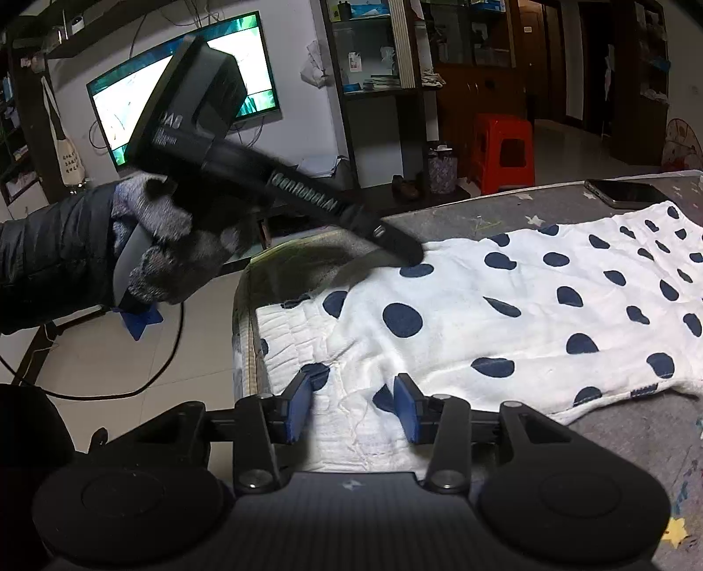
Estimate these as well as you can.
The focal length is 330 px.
### Give an estimate of the distance between the surface at (309, 145) and the surface at (407, 348). Answer in centimeters. Number only.
185.4

### Depth difference? the surface at (407, 348) vs. the surface at (267, 415). Answer in centimeters. Number only.
8.1

### From this vantage point, how far off is the surface at (197, 328), in centimeters? Number only.
132.5

### Relative to the surface at (342, 92), how far back does the surface at (309, 145) sit, in centimeters? Number only.
44.7

### Distance of the surface at (554, 194) from the lens, in centimeters? Number only.
34.7

### Depth reading at the surface at (604, 218), in centimeters? Number only.
29.3

### Next, the distance between the surface at (197, 328) and the surface at (604, 218). Answer in centimeters. Number only.
143.8

